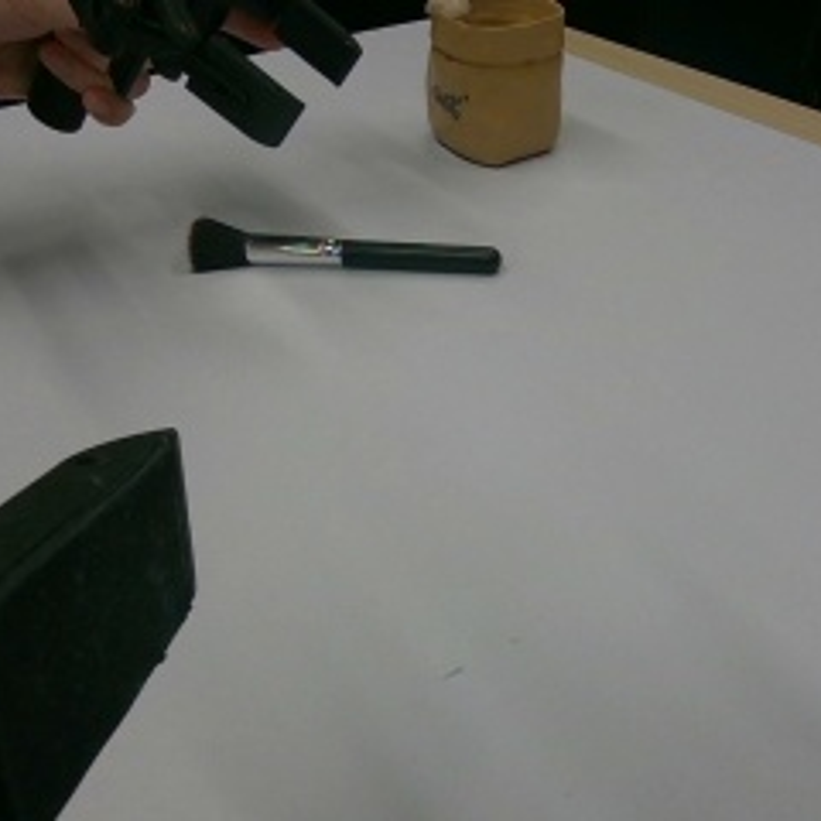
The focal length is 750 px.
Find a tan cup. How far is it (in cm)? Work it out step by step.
Pixel: (494, 76)
Edges: (429, 83), (559, 83)
Span in pixels = 559 - 429 = 130 px
Real span: about 7.2 cm
Distance from the camera = focal length * real span / span in pixels = 750 * 7.2 / 130 = 41.5 cm
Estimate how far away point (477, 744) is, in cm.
18.4
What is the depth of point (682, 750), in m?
0.18
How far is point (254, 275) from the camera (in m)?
0.35
